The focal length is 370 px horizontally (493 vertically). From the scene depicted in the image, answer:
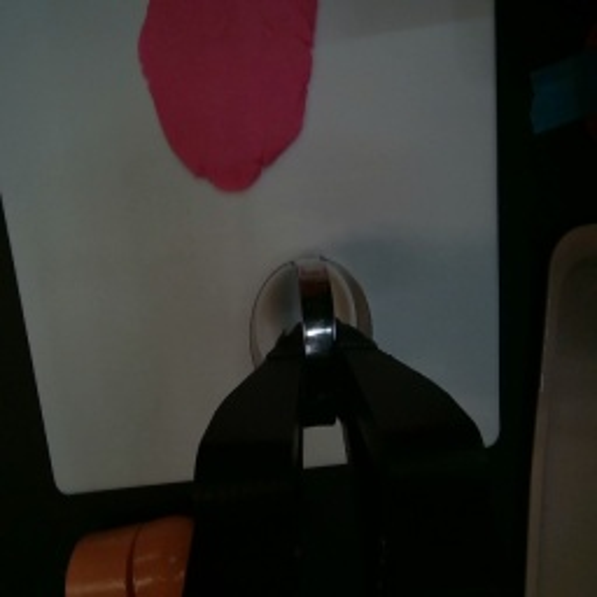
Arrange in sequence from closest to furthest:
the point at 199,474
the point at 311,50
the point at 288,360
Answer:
1. the point at 199,474
2. the point at 288,360
3. the point at 311,50

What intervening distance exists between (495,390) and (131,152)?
221 mm

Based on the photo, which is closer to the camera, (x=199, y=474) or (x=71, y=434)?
(x=199, y=474)

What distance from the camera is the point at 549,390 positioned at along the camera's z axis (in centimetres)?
20.4

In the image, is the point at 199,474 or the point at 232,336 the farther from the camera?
the point at 232,336

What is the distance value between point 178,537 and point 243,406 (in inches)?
5.84

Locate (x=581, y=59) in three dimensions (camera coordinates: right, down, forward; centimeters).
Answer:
(14.3, -9.0, 18.1)

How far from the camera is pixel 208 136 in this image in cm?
19.1

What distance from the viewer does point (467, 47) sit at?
182 mm

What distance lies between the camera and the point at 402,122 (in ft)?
0.61

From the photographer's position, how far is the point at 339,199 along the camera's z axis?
0.633 feet

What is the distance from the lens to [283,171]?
192 mm

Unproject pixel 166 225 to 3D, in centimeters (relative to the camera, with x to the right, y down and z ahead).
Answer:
(-7.0, -3.0, 19.7)

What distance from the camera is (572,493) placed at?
0.21m

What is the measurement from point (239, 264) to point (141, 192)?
0.06 metres

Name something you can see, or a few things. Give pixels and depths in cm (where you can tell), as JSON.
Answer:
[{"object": "round metal cutter", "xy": [308, 301]}, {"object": "flat pink dough", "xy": [229, 96], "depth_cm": 18.7}, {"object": "white cutting board", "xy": [420, 143], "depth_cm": 18.8}]

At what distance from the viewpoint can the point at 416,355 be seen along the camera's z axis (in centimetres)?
20.2

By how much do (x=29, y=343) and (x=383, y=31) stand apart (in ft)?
0.76
